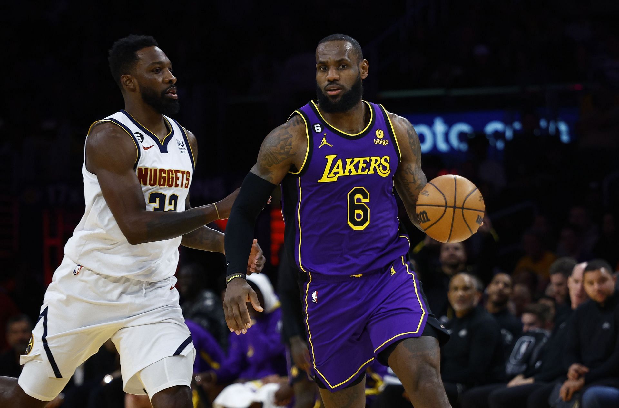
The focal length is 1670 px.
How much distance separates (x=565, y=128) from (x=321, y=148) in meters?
13.9

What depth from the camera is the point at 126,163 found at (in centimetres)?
861

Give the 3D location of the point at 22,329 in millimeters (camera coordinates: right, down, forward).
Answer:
(-3095, 1353, 18031)

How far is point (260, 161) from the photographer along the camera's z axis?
851 cm

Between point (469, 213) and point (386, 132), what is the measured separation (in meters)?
0.61

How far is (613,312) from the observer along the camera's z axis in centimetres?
1395

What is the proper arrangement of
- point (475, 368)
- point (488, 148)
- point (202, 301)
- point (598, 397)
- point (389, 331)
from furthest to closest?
point (488, 148)
point (202, 301)
point (475, 368)
point (598, 397)
point (389, 331)

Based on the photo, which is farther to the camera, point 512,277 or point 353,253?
point 512,277

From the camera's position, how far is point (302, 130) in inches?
339

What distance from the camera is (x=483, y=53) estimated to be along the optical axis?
2403cm

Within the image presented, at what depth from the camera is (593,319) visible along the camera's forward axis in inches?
558

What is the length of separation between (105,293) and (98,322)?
16cm

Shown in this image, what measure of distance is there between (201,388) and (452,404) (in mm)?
2632

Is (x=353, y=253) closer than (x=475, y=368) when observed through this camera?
Yes

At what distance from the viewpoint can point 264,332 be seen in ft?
57.3

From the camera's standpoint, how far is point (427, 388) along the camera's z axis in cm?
754

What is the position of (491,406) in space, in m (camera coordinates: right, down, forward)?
(1.62, 1.80, 14.87)

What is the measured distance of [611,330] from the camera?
45.3 ft

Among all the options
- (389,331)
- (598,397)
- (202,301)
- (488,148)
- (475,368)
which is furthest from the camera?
(488,148)

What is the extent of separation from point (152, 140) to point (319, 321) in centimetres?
135

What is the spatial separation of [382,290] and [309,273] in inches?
18.4

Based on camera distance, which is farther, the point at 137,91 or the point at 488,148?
the point at 488,148

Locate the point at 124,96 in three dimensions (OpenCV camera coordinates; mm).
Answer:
(-1036, -602, 9344)
